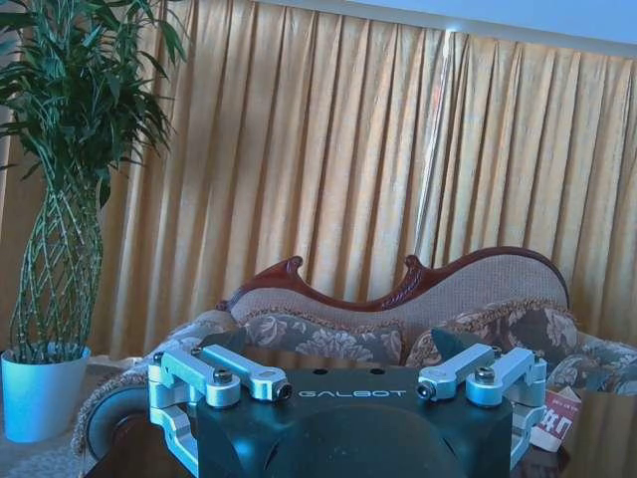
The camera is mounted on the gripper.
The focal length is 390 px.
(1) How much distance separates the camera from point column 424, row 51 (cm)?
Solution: Point column 424, row 51 sits about 238.9 cm away.
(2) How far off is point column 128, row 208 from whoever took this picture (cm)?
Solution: It's 237.7 cm away.
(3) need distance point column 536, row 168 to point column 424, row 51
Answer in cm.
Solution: I'd say 102.4 cm.
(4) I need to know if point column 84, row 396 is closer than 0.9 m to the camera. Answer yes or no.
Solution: No
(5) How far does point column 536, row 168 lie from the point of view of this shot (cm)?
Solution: The depth is 247.7 cm.
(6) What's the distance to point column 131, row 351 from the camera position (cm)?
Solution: I'd say 242.0 cm.
